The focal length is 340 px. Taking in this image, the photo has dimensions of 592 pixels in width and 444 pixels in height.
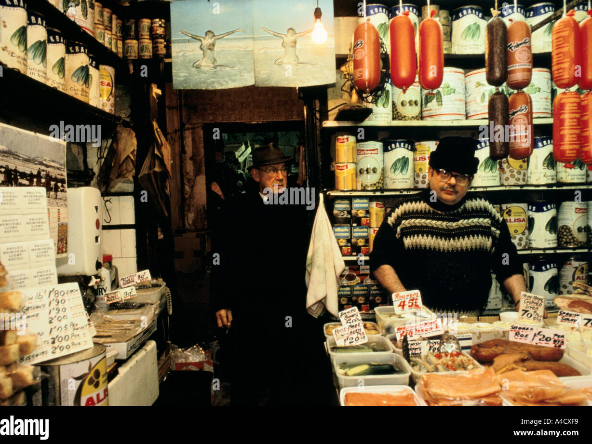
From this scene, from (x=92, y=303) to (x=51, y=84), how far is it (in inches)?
60.6

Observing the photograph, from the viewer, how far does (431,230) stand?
2590 millimetres

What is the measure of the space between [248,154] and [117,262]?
136 inches

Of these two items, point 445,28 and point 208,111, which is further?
point 208,111

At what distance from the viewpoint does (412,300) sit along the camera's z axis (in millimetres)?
2051

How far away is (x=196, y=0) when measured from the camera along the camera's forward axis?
2.88 meters

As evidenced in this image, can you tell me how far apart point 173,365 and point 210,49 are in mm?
2947

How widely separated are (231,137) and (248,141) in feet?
1.60

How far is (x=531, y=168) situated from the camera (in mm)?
3179

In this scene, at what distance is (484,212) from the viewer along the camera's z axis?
2634mm

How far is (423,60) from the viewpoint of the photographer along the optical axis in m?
2.16

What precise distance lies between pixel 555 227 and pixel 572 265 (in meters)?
0.38

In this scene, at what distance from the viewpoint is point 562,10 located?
255 centimetres

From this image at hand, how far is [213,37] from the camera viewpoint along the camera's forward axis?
9.52ft

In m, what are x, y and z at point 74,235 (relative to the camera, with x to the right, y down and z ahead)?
(-1.46, 0.09, 2.24)

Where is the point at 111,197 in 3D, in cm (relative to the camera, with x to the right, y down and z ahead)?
(-179, -23, 329)

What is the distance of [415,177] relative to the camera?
10.3ft

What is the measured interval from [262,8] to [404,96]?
145cm

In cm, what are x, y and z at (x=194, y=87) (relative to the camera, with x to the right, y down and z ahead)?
(-88, -115, 292)
